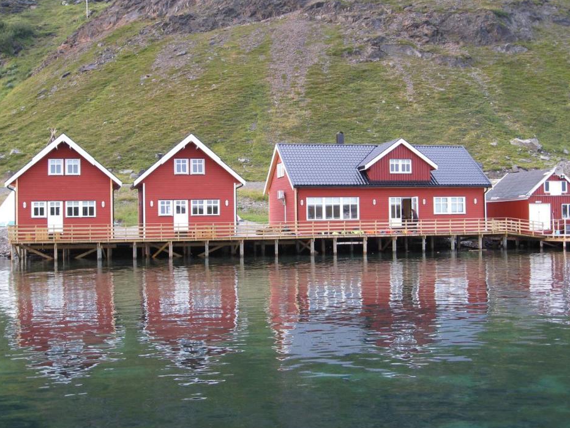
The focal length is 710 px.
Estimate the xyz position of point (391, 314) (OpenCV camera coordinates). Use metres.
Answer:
(3.23, 3.03, 21.52)

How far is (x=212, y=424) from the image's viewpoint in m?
11.7

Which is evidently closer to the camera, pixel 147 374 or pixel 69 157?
pixel 147 374

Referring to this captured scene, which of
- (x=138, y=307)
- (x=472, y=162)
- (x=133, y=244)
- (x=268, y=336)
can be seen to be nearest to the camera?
(x=268, y=336)

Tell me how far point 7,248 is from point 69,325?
3461 cm

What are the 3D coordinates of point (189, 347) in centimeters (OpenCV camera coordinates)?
(-230, 321, 1715)

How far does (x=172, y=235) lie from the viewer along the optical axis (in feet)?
149

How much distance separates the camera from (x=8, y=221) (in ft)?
189

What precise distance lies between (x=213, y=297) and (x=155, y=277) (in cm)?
875

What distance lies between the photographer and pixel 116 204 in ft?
221

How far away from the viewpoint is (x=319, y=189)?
48.7 meters

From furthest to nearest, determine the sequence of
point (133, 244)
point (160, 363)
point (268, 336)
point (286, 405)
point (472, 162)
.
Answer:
point (472, 162) > point (133, 244) > point (268, 336) > point (160, 363) > point (286, 405)

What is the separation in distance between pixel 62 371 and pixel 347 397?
619 cm

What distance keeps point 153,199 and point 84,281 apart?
14978mm

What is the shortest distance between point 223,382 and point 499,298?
1373 cm

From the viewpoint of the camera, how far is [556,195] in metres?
52.7

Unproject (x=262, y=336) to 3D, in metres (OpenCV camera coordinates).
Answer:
(-0.59, 3.16, 18.40)

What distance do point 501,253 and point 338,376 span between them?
1394 inches

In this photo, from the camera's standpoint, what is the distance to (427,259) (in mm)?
43303

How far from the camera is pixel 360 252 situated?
4941 centimetres

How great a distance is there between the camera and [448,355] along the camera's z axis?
623 inches

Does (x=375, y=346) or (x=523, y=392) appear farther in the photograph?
(x=375, y=346)

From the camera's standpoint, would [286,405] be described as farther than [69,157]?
No
